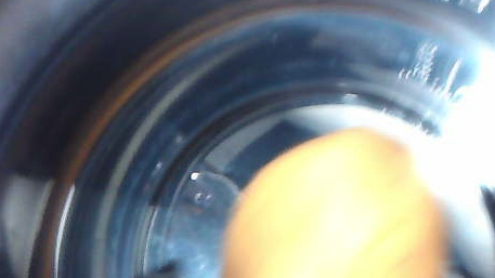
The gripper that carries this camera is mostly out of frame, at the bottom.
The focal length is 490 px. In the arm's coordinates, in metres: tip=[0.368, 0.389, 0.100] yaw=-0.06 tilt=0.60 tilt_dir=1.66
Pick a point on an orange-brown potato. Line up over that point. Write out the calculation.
Orange-brown potato: at (333, 245)
Where the gripper would land: (309, 271)
Offset right in the picture ≈ 0.008 m
Offset up in the picture ≈ 0.004 m
Picture right, in the arm's axes = (cos(yaw), sin(yaw)) = (cos(-0.06), sin(-0.06)) = (0.998, -0.060)
Picture up, in the arm's axes = (-sin(yaw), cos(yaw)) = (0.060, 0.998)
Move = offset right × picture right + offset up × picture up = 0.008 × (0.998, -0.060) + 0.004 × (0.060, 0.998) = (0.008, 0.004) m
Goal = tip + move = (0.368, 0.389) + (0.008, 0.004) = (0.376, 0.393) m
Distance to move = √(0.008² + 0.004²) = 0.009 m
Lined up before moving (within 0.02 m)? 0.009 < 0.02, so yes
